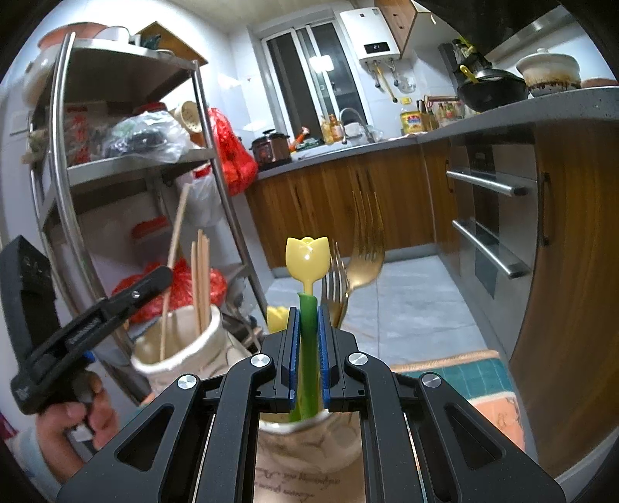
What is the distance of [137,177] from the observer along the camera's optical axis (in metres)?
0.57

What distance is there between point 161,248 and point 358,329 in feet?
2.95

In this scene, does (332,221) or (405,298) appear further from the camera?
(332,221)

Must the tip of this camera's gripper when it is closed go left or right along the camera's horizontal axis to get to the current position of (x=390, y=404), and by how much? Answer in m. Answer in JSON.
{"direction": "right", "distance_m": 0.022}

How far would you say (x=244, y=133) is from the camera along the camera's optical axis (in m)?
1.68

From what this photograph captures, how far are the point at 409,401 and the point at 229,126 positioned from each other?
5.071ft

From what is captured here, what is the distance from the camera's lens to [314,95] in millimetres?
1802

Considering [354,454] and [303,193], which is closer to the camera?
[354,454]

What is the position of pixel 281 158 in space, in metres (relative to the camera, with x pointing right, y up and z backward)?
(-0.200, 0.689, -1.583)

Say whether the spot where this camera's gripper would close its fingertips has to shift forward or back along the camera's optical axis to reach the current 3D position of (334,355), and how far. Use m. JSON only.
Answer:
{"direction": "back", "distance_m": 0.046}

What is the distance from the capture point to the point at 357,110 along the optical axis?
1780 mm

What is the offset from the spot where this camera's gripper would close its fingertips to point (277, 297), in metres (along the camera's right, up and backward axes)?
(-0.216, -0.239, -1.428)

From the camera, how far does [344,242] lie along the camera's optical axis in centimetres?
157.9

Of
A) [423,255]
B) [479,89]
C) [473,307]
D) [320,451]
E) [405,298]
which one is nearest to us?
[320,451]

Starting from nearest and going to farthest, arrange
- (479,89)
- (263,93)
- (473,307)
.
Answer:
(479,89) < (473,307) < (263,93)

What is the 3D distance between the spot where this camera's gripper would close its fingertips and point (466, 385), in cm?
17.5

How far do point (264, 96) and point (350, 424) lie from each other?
2148mm

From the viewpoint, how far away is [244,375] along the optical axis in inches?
2.75

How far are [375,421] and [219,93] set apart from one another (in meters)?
1.96

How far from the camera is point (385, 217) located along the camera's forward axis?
1.45 metres

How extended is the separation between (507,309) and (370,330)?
630 millimetres

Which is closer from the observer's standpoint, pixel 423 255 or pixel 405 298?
pixel 405 298

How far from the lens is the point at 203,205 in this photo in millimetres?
939

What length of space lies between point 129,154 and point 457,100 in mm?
1291

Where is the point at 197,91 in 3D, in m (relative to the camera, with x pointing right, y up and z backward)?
(-0.396, 0.578, -0.625)

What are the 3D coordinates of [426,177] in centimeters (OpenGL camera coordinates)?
(71.5, 48.2, -128.8)

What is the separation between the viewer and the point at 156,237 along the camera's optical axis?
28.03 inches
